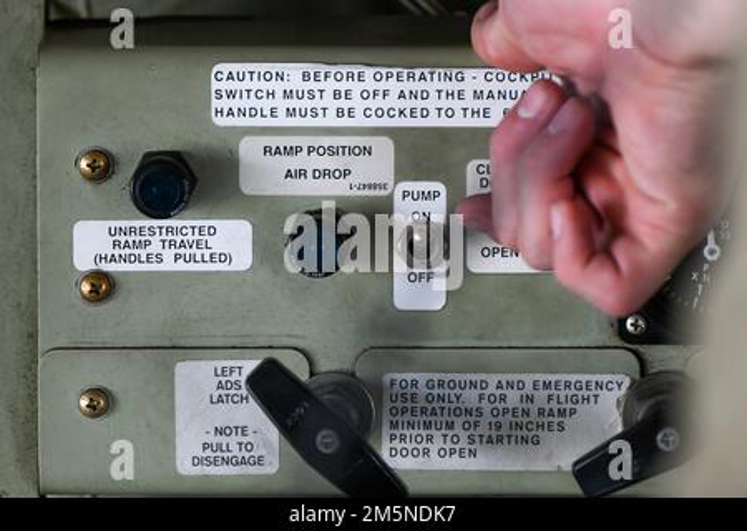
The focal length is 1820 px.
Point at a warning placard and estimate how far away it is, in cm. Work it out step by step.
Location: (364, 97)
Opposite edges: (211, 93), (546, 77)
Span in the image = √((546 - 211)² + (93 - 77)²) = 335 px
Actual span ≈ 11.8 cm
Distance from the camera = focal length · actual span / span in the image = 1820 · 11.8 / 335 = 64.1 cm
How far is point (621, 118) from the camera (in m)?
0.579
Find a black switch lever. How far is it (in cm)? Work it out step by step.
Location: (321, 435)
Opposite edges: (254, 370), (400, 496)
Span in the image = √((400 - 254)² + (496 - 370)²) = 193 px
Actual span ≈ 6.4 cm
Distance from the camera = focal length · actual span / span in the image = 1820 · 6.4 / 193 = 60.4 cm
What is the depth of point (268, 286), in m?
0.650
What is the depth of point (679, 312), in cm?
64.5
